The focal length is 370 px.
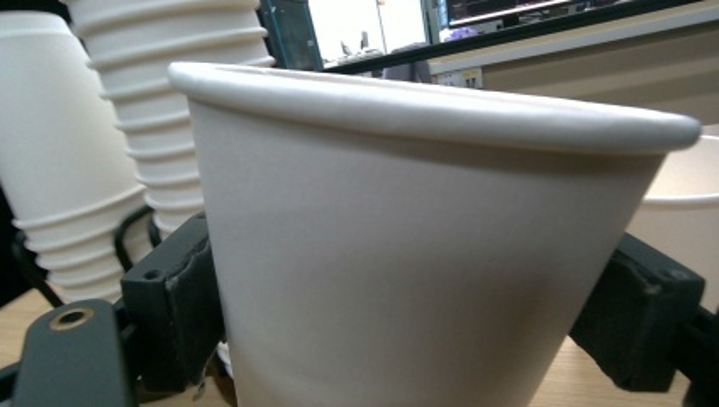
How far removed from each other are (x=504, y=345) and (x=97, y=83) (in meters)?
0.270

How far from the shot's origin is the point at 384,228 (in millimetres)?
47

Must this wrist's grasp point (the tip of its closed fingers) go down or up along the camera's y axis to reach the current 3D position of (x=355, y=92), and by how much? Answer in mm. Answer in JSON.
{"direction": "up", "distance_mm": 19}

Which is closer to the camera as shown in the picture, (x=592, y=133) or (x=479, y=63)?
(x=592, y=133)

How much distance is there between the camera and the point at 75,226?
8.46 inches

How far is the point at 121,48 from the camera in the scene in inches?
6.02

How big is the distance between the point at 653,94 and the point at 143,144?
1.698 meters

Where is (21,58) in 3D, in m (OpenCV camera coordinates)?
(-0.181, -0.078, 0.197)

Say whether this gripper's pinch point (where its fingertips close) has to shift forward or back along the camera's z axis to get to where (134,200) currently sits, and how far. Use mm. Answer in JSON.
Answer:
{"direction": "forward", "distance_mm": 119}

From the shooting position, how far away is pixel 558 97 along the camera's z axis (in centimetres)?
142.2

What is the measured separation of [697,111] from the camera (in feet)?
4.352

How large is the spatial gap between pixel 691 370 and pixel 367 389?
55 millimetres

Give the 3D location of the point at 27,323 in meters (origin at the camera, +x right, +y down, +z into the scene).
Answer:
(-0.365, 0.133, 0.405)

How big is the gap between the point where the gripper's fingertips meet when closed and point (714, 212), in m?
0.139

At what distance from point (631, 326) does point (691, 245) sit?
0.430 feet

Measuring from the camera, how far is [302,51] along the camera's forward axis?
173.5 centimetres

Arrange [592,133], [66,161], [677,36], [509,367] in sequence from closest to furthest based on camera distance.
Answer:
[592,133] → [509,367] → [66,161] → [677,36]

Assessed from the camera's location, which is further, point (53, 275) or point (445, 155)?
point (53, 275)

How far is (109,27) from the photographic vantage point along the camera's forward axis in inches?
5.91

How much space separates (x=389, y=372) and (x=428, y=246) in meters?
0.024

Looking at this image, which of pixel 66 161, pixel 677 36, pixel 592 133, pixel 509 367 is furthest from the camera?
pixel 677 36

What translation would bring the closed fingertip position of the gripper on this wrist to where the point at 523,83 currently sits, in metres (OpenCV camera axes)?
(0.636, -0.472, 1.323)

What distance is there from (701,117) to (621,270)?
1.772 m

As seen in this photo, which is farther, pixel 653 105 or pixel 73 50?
pixel 653 105

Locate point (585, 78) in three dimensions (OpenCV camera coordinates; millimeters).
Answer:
(853, -466, 1372)

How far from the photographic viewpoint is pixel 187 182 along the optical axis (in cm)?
17.3

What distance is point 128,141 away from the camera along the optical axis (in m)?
0.179
